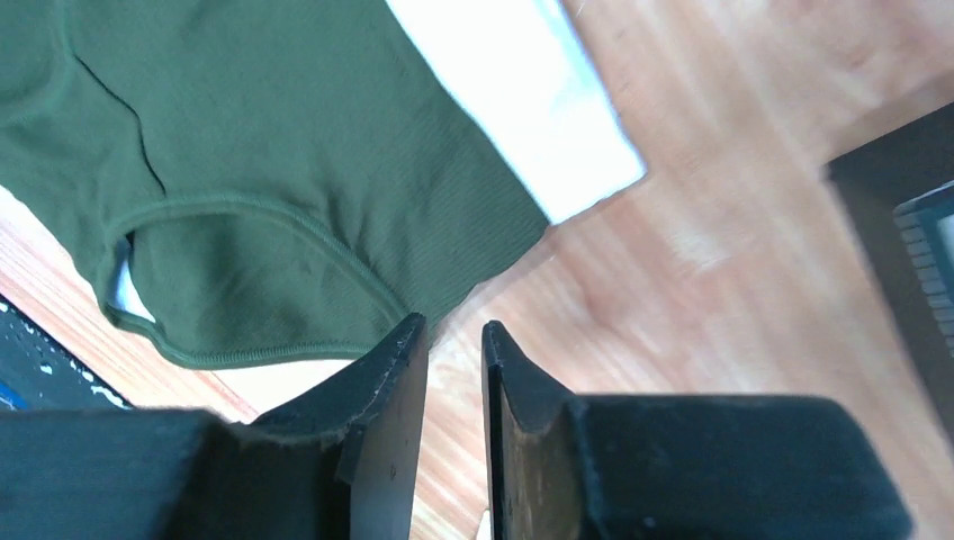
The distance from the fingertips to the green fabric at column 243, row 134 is 112 mm.
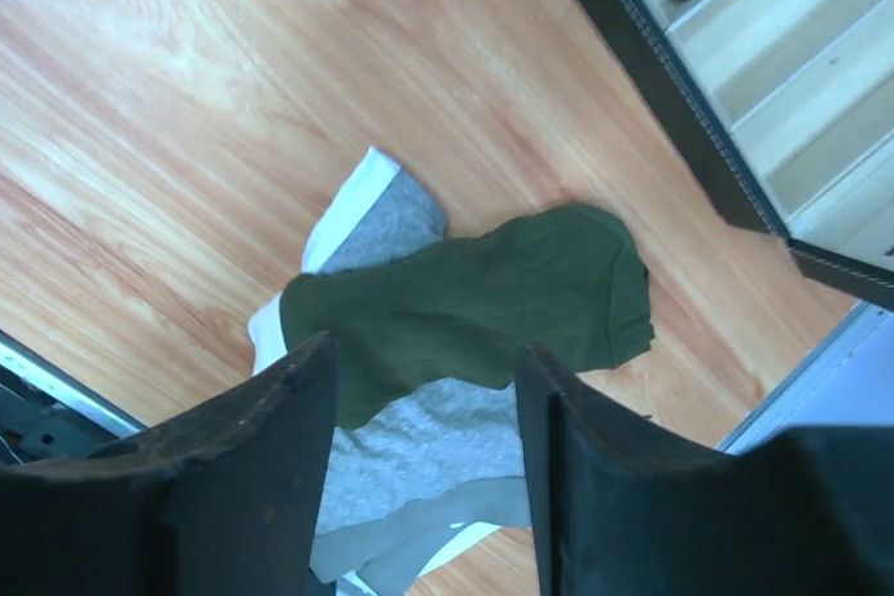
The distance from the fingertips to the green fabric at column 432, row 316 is 133 mm.
